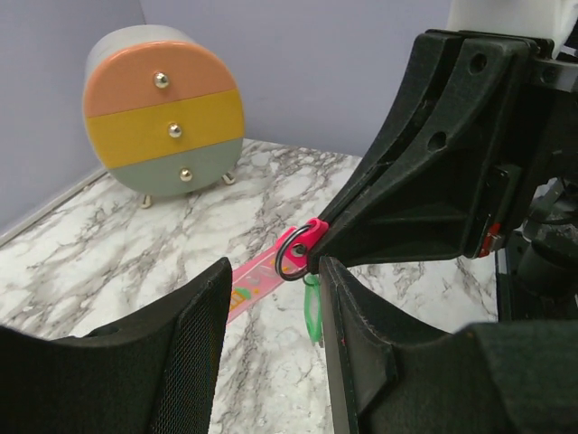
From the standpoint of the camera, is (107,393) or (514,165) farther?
(514,165)

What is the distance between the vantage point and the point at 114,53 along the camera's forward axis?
18.01 inches

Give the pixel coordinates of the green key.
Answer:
[312, 306]

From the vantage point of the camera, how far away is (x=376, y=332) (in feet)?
0.235

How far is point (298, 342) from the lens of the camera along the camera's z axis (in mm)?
403

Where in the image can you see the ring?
(279, 257)

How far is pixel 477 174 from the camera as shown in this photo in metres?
0.160

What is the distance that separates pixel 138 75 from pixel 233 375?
1.321 ft

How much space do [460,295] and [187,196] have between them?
1.513ft

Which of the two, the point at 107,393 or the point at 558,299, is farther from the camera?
the point at 558,299

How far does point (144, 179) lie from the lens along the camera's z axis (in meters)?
0.559

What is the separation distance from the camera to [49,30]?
0.586 m

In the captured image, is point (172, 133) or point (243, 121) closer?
point (172, 133)

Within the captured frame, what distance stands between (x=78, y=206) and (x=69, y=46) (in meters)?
0.285

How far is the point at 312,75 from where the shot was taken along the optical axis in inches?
27.58

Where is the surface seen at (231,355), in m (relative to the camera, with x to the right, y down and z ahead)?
(-0.068, 0.149, 0.393)

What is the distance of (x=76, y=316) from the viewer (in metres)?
0.440

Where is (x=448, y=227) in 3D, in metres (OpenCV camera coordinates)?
(0.080, 0.003, 0.182)

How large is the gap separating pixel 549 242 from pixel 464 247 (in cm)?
26.8
